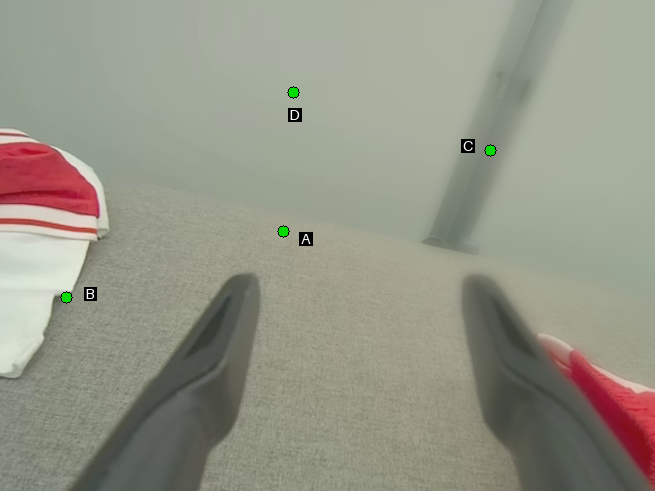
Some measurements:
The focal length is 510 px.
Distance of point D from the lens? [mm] 629 millimetres
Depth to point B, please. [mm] 275 millimetres
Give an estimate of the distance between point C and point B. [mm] 557 millimetres
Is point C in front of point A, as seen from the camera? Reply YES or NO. NO
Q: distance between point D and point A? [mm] 286 millimetres
